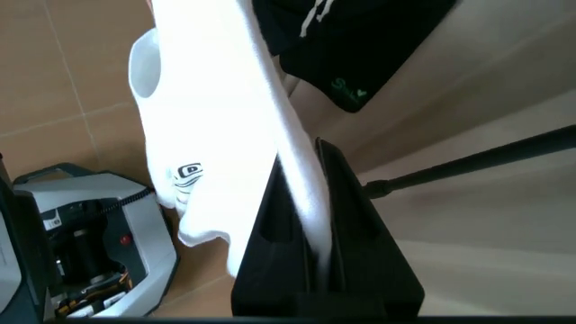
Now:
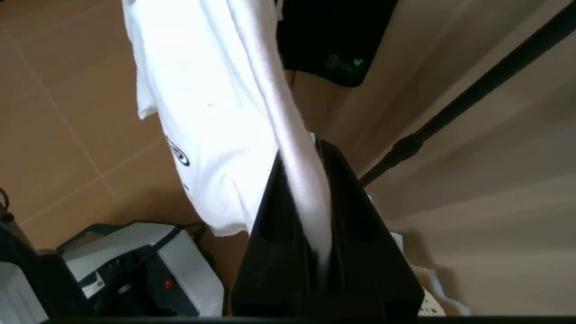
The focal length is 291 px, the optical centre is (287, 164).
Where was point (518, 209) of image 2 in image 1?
[456, 262]
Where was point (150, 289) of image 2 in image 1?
[105, 240]
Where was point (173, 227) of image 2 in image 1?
[143, 188]
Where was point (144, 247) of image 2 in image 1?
[110, 199]
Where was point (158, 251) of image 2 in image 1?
[123, 207]
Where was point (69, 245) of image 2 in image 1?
[36, 176]
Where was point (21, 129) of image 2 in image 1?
[10, 42]
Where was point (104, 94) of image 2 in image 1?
[109, 33]
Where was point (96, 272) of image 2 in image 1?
[56, 210]
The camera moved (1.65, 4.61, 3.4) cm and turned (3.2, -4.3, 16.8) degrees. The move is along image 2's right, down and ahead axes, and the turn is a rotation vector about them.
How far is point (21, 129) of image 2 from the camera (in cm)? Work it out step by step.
Match in image 1: (10, 42)
Lens distortion: too large to triangulate
Depth by eye ~ 107.6 cm
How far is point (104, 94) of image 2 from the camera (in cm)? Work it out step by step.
Match in image 1: (109, 33)
Lens distortion: small
Corrected for the turn = (109, 33) rotated by (-3.2, 4.3, -16.8) degrees = (115, 107)
Shift in y = 107 - 94 = 13 px
Pixels from centre = 107 - 164 = -57 px
Depth = (focal length * move down - pixels from centre * move ahead) / shift = (291 * 4.61 - (-57) * 3.4) / 13 = (1341.51 - (-193.8)) / 13 = 1535.31 / 13 = 118.1 cm
